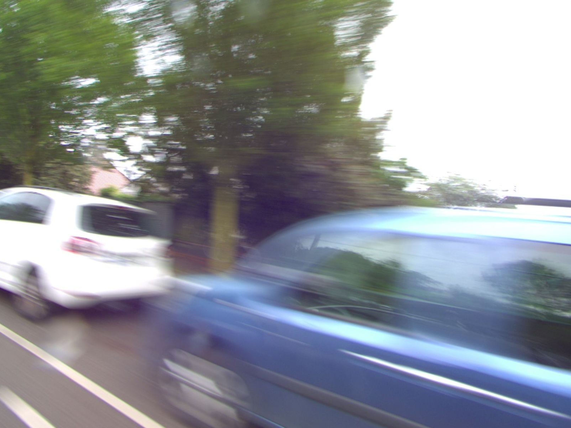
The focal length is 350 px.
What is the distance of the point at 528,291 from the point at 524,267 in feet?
0.45

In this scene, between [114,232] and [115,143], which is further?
[115,143]

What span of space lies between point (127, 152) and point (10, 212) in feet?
24.0

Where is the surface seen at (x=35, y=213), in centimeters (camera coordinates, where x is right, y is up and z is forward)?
(-314, 0, 428)

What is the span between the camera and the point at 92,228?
421 cm

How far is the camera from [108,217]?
14.6ft

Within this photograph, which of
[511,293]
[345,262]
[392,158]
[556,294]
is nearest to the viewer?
[556,294]

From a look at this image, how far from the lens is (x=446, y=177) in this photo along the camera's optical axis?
31.2 metres

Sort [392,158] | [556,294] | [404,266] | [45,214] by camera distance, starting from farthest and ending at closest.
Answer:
[392,158]
[45,214]
[404,266]
[556,294]

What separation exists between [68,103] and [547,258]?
1077 cm

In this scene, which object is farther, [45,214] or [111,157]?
[111,157]

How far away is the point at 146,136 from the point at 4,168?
1490cm

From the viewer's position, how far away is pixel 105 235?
171 inches

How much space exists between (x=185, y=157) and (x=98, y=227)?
4.40m

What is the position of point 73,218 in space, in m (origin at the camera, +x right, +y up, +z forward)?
(-2.51, -0.05, 4.06)

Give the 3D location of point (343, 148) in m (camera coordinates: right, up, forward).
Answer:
(1.27, 1.39, 7.84)

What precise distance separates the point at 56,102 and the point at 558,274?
10.00 meters

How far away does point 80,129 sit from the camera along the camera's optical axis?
961 centimetres

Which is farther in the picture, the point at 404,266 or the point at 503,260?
the point at 404,266

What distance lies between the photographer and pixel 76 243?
4.04 metres

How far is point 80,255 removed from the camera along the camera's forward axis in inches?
160

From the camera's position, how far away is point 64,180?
18125mm

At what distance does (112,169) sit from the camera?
11.9m
